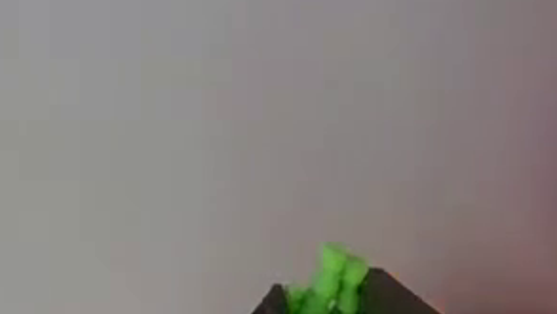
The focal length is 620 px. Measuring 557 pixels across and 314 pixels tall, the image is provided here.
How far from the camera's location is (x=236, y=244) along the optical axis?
198mm

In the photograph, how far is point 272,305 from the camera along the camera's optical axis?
0.087m

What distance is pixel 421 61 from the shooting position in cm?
18.6

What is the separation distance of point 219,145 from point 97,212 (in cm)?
4.6

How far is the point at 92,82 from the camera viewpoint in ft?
0.616

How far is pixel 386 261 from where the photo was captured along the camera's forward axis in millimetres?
199

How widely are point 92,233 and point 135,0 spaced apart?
75 mm

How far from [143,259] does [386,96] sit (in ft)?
0.306

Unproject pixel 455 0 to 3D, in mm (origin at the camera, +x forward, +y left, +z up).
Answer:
(183, -50, 45)

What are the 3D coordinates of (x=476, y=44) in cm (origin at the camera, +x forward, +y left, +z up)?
(18.6, -5.7, 3.2)

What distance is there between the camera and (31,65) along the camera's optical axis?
187mm

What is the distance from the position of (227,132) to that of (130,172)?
34 mm

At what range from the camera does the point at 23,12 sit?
0.603 feet

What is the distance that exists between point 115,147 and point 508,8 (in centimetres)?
12.4

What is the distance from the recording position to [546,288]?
0.200 meters

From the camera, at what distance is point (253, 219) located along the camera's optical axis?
0.196m

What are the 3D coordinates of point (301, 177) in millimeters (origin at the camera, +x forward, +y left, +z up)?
(193, -7, -7)

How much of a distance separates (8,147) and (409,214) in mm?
129
